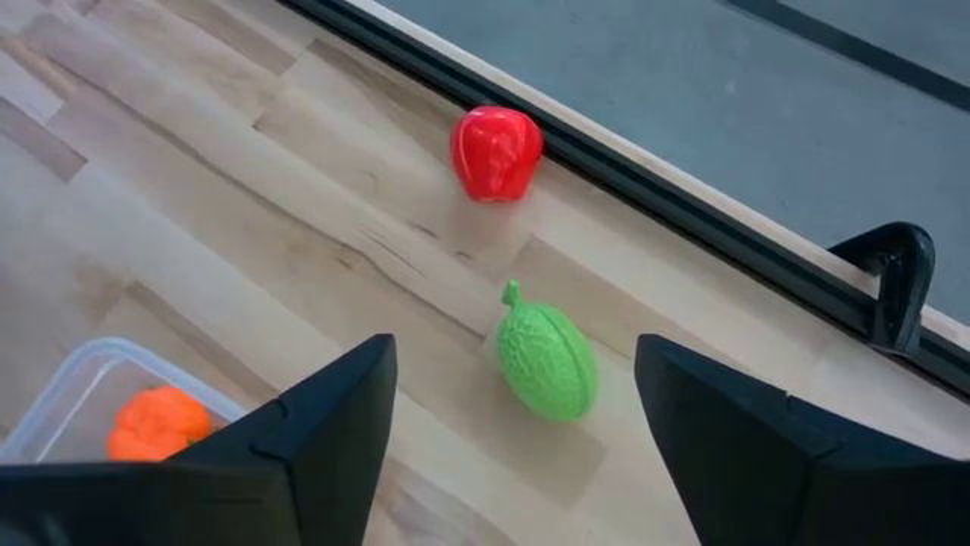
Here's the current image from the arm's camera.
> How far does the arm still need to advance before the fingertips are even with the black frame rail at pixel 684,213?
approx. 8.3 inches
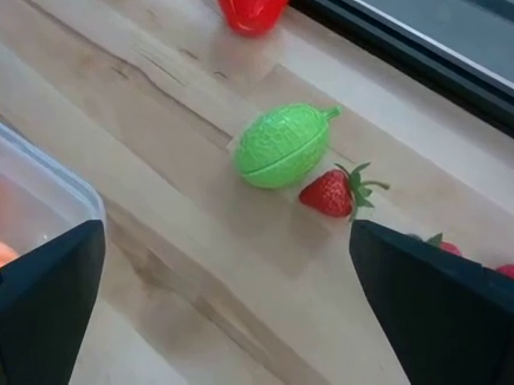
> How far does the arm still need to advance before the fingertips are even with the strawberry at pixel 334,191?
approx. 5.0 inches
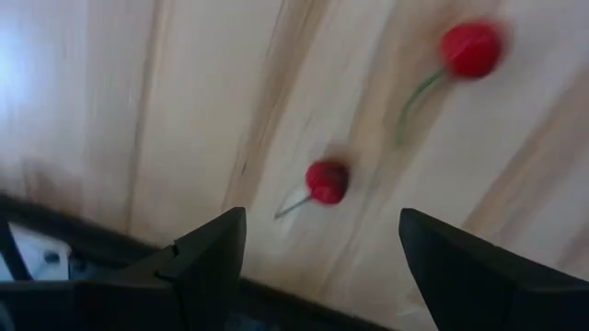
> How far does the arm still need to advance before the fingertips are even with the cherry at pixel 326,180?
approx. 1.6 inches
